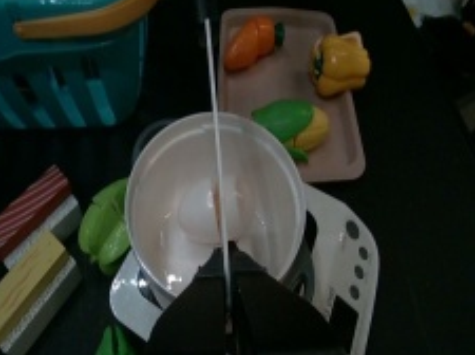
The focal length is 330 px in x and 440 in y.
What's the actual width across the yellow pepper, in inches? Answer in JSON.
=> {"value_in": 2.2}
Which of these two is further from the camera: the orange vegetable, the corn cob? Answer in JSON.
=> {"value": "orange vegetable"}
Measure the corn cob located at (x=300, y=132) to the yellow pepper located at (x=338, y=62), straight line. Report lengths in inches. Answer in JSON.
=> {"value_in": 3.2}
